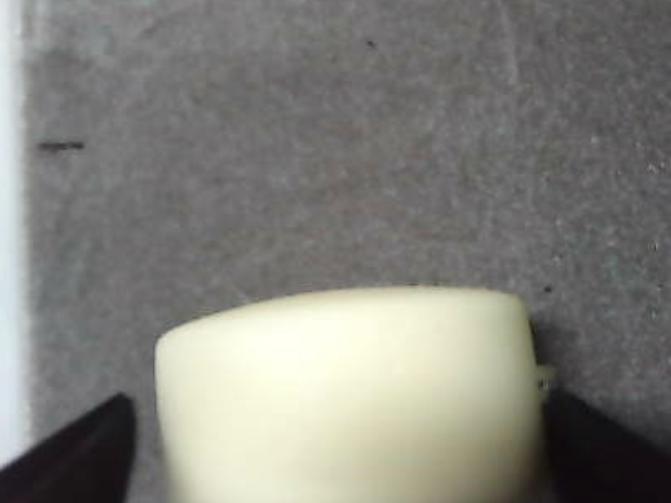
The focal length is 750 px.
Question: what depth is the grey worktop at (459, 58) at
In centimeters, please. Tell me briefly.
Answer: 15.0 cm or so.

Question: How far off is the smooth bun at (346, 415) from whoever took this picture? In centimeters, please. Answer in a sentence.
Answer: I'd say 10.2 cm.

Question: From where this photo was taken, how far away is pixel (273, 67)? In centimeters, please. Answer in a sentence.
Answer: I'd estimate 15.1 cm.

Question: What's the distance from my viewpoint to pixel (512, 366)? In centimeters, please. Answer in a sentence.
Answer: The camera is 10.9 cm from pixel (512, 366).

